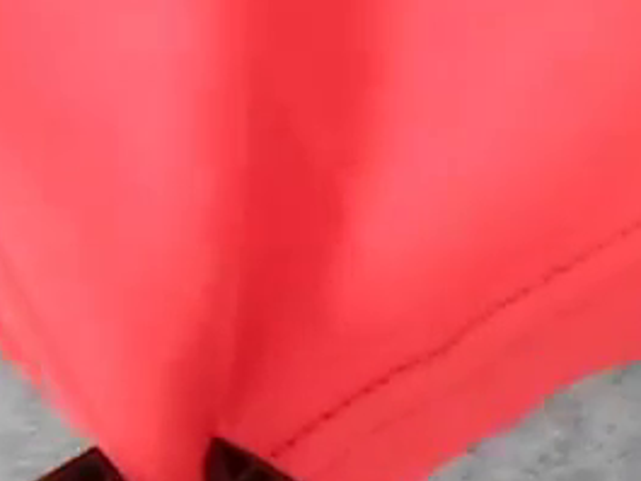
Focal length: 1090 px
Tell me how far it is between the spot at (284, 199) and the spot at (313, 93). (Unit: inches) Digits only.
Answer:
0.6
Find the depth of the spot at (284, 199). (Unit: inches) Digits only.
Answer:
5.7
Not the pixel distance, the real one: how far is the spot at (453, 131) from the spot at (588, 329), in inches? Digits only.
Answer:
1.3
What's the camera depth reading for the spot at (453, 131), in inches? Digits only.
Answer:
5.5
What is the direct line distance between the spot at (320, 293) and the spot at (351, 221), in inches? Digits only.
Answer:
0.4
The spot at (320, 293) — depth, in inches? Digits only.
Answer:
5.9
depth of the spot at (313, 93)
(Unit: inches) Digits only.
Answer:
5.5
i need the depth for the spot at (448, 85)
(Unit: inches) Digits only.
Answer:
5.5
